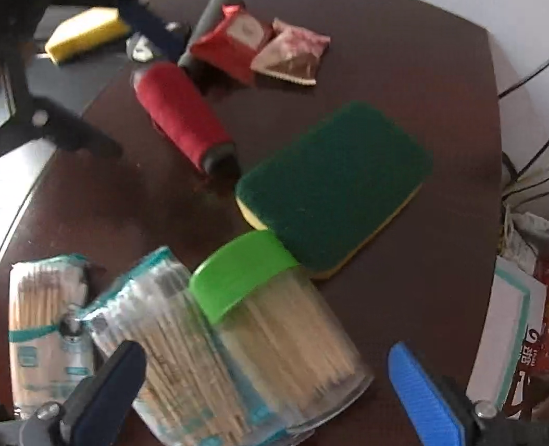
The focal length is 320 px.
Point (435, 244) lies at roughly 0.19 meters from the camera.
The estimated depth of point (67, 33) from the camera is 0.27 meters.
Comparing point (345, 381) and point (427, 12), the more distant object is point (427, 12).
